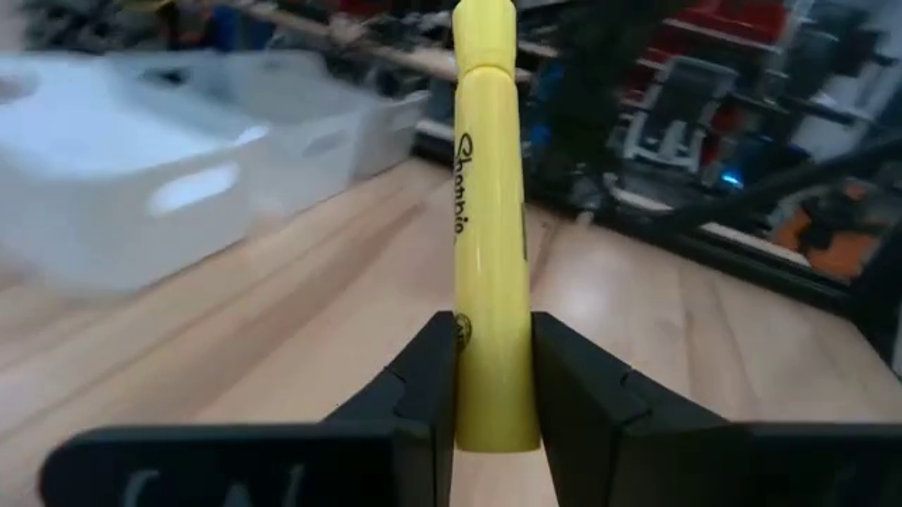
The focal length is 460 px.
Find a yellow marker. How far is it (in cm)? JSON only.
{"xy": [496, 406], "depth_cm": 9.6}
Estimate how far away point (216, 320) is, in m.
0.27
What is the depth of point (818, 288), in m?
0.49
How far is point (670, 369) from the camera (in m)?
0.34
